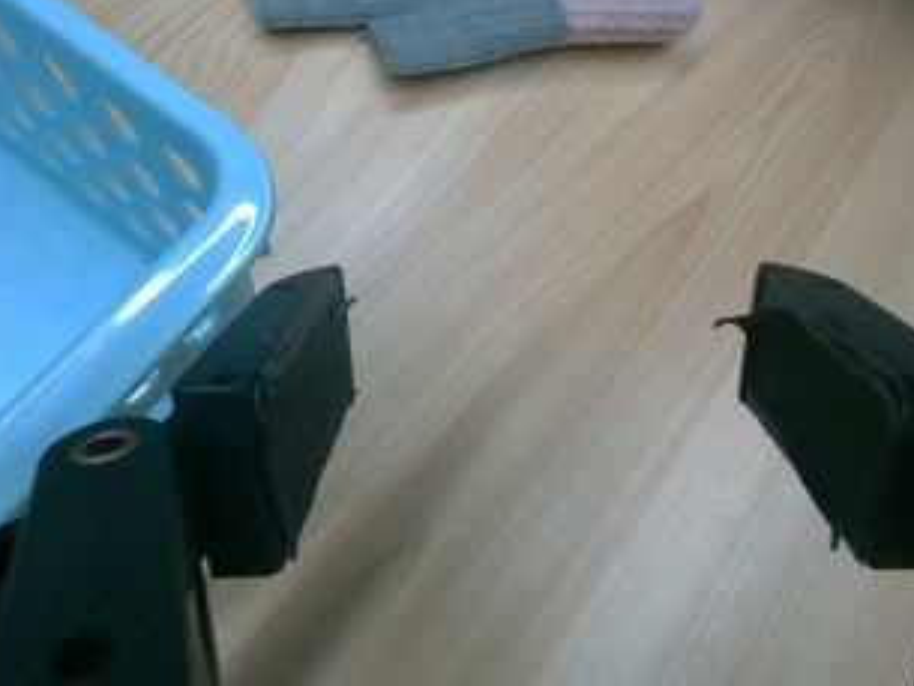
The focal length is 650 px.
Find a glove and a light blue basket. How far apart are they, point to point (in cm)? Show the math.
Glove: at (471, 13), depth ~ 22.4 cm
Light blue basket: at (223, 220), depth ~ 9.5 cm
Offset in the image plane ~ 9.7 cm
Depth offset = 22.4 - 9.5 = 12.9 cm
Total distance = sqrt(offset in the image plane**2 + depth offset**2) = sqrt(9.7**2 + 12.9**2) = 16.1 cm
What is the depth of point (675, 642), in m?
0.160
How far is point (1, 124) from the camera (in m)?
0.165
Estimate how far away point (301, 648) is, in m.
0.146
